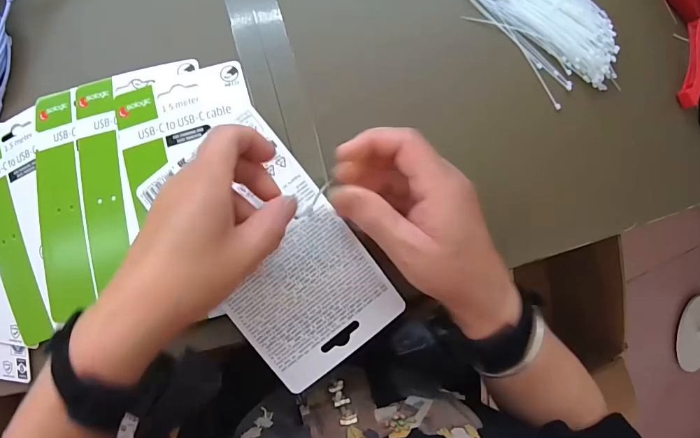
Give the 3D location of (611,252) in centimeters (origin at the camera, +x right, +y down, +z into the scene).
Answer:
(59.7, 5.4, 84.0)

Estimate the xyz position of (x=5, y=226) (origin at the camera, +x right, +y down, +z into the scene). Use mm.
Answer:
(-266, -3, 255)

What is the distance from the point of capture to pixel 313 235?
0.288 meters

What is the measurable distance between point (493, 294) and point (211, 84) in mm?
241

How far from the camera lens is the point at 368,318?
28.9 centimetres

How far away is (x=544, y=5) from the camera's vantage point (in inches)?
13.35

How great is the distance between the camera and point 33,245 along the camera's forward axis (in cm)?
25.8

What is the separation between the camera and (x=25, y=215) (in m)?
0.259

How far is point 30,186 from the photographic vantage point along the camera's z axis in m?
0.261

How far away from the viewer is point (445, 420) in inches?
9.91

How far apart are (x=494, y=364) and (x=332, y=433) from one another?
12.0 cm

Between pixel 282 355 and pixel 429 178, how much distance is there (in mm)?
151

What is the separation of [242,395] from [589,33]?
1.536 feet

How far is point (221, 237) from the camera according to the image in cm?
20.6

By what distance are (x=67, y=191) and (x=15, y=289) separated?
89mm

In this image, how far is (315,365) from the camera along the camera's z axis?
0.279 metres

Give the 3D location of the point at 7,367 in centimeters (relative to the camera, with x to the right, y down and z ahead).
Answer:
(-27.3, 11.2, 24.7)
